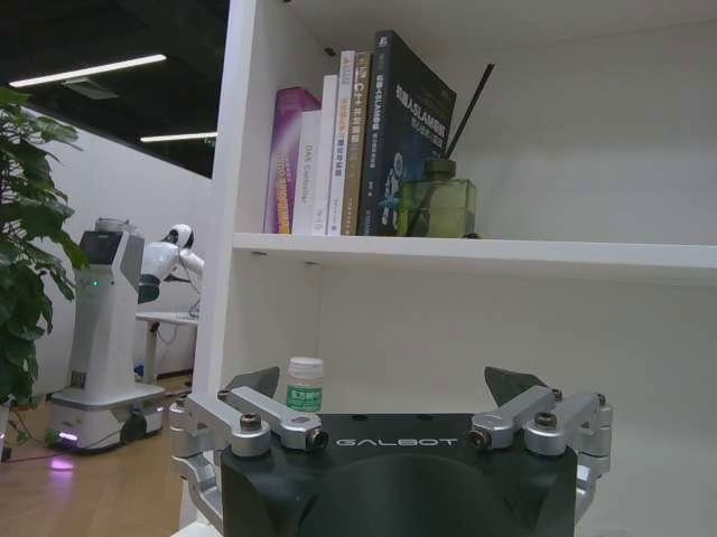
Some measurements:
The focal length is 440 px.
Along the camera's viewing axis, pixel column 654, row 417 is 54.7 centimeters out.
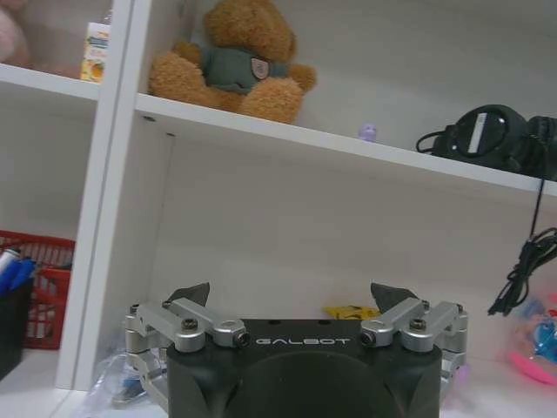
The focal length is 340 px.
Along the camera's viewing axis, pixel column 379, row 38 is 63.5 centimeters out.
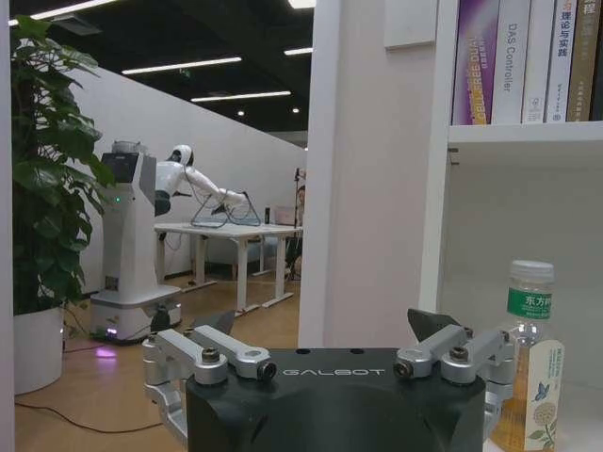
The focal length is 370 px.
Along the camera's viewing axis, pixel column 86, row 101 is 338.7 centimeters out.
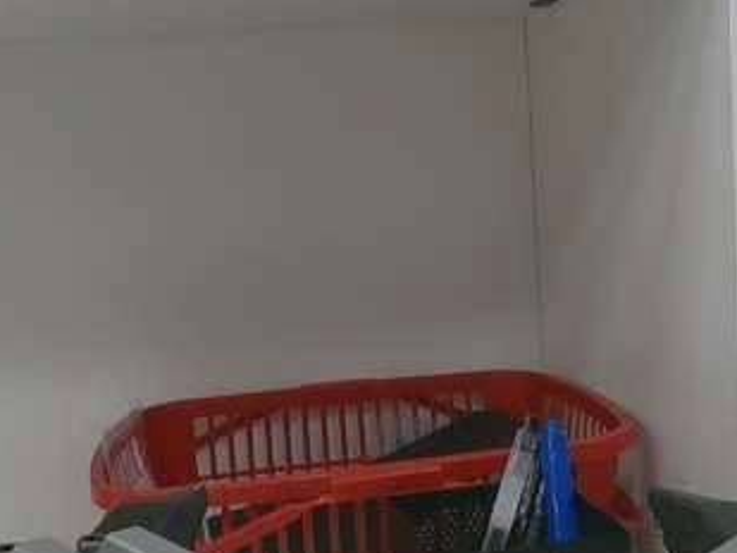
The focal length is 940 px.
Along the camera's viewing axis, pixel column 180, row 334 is 54.9 centimeters out.
